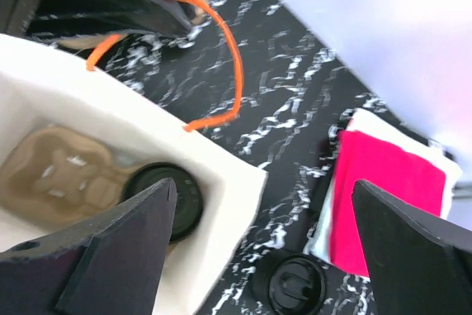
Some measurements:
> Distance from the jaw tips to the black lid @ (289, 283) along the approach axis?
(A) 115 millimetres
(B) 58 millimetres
B
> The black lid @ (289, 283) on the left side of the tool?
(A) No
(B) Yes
A
